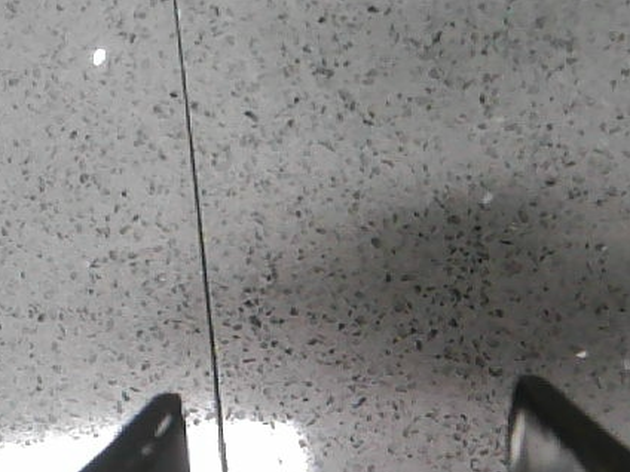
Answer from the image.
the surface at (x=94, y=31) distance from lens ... 0.228 m
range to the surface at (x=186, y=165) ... 0.225 m
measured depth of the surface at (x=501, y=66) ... 0.224 m
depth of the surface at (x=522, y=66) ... 0.224 m
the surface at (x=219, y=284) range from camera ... 0.223 m
